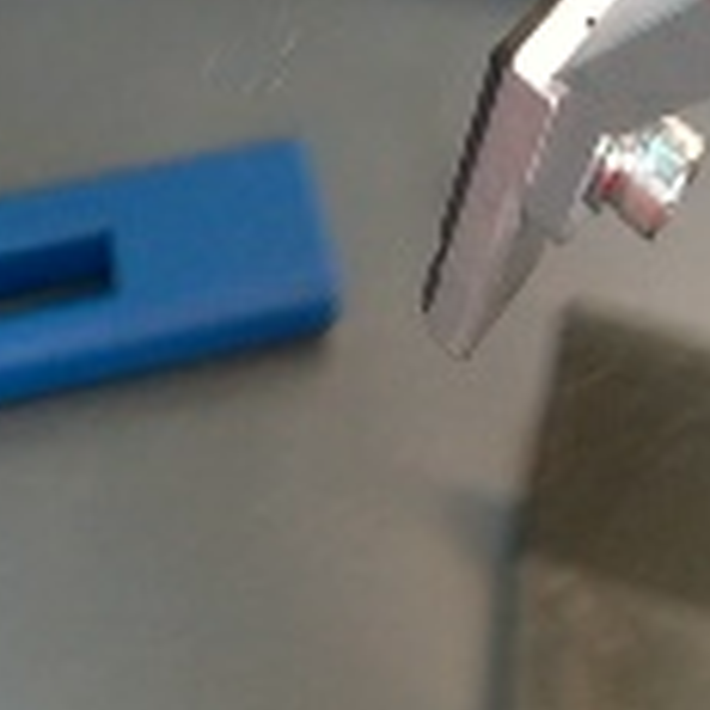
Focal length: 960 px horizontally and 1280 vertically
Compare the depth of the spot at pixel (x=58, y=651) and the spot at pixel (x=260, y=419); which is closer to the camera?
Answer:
The spot at pixel (x=58, y=651)
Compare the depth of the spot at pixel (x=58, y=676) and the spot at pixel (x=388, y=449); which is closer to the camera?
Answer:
The spot at pixel (x=58, y=676)
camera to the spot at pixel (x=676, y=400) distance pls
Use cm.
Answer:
20.1 cm
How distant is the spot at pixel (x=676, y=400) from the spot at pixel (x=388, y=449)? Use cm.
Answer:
6.0 cm
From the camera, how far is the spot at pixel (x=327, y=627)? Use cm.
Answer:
20.4 cm
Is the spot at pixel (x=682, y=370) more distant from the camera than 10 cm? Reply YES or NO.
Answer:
YES
